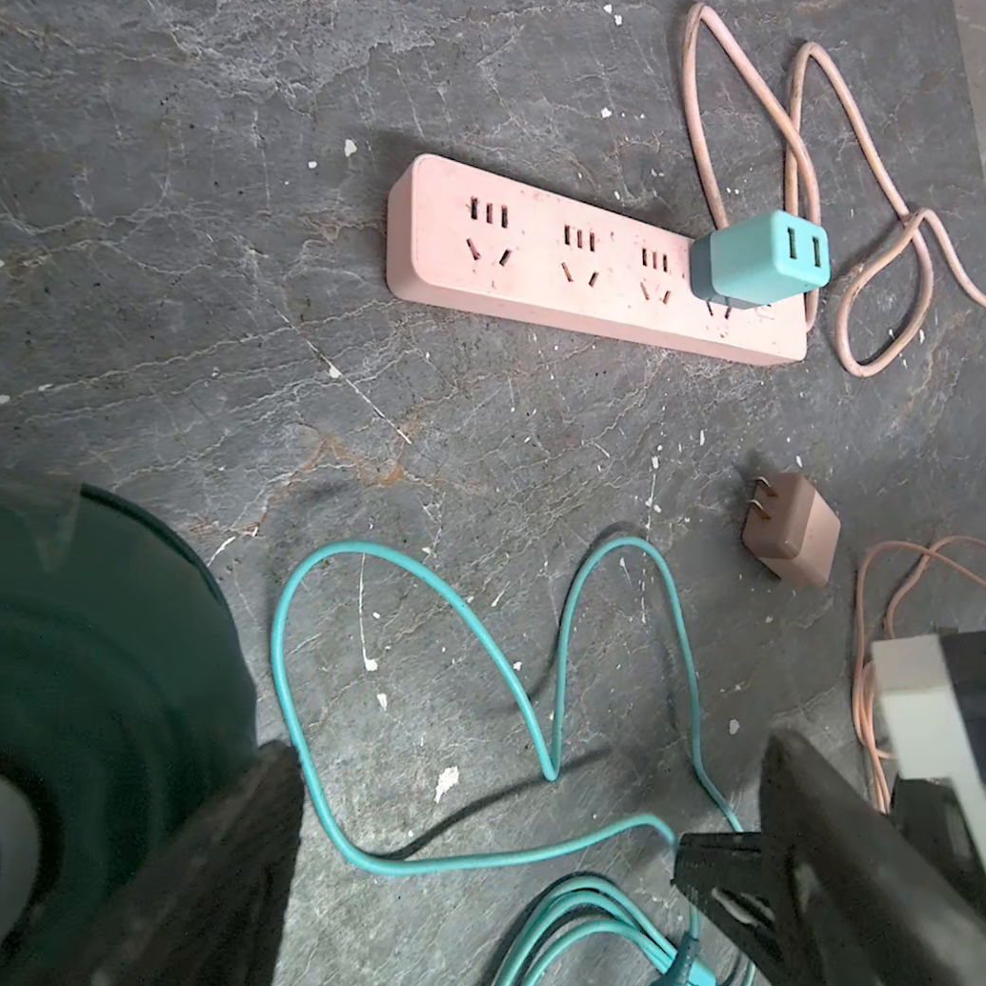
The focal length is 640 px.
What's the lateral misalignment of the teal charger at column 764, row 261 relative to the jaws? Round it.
Right by 9 centimetres.

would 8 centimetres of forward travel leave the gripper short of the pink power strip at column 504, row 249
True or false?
True.

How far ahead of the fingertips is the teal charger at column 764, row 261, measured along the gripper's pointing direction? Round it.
Approx. 19 centimetres.

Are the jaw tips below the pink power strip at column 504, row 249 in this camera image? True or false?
True.

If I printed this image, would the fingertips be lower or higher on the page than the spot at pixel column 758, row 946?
Higher.

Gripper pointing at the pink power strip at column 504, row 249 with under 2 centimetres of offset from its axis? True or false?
False.

